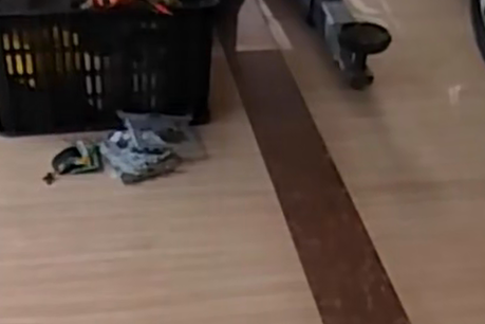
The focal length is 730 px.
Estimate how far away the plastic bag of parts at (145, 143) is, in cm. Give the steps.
Edge pixels: (99, 148), (204, 149)
True size: about 22.6 cm
Size in the image = sqrt((204 - 99)^2 + (149 - 148)^2) = 105 px
Distance from the camera = focal length * true size / size in the image = 730 * 22.6 / 105 = 157.1 cm
